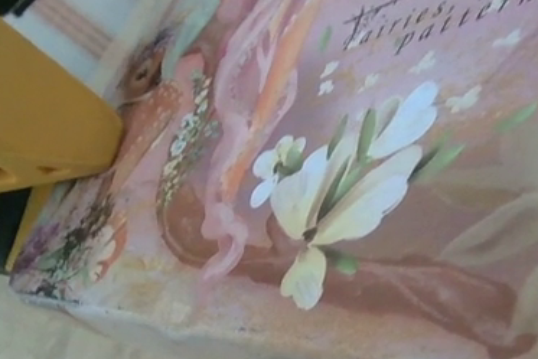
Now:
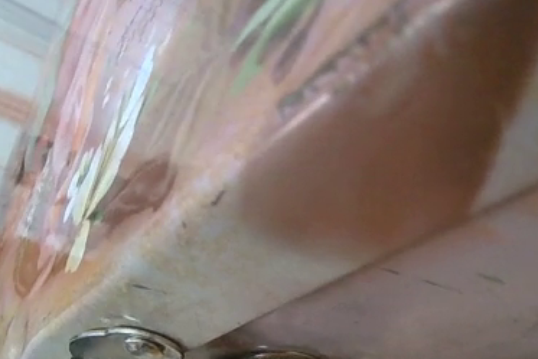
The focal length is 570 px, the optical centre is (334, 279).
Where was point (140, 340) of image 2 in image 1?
moved
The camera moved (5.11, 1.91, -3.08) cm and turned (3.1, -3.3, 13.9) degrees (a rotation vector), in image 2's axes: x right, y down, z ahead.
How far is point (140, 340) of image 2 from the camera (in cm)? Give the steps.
Same point in image 1: it moved, so can't triangulate
Estimated depth ≈ 7.0 cm
